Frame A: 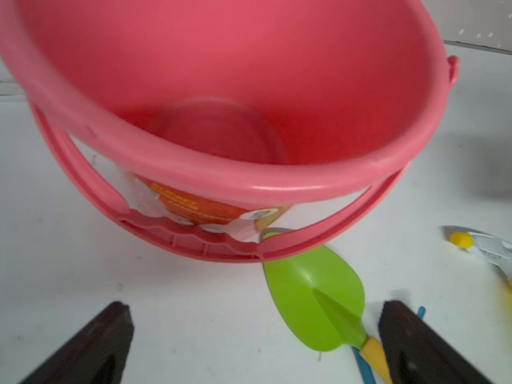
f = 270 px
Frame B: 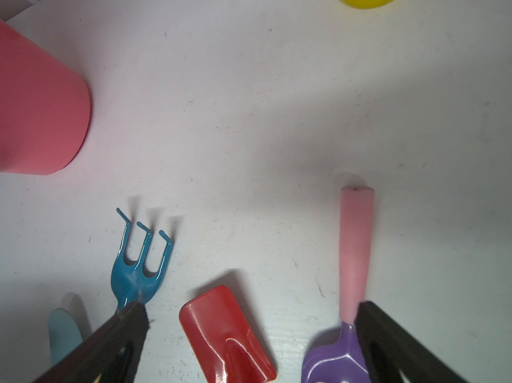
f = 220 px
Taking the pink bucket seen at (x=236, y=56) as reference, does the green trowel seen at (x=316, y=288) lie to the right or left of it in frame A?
Right
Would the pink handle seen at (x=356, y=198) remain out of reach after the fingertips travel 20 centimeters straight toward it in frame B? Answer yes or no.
No
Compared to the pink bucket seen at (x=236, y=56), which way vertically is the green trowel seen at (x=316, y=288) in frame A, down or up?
Down
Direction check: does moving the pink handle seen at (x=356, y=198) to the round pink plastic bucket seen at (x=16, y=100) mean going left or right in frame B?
Left
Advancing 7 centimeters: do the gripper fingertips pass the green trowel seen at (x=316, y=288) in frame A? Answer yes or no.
No
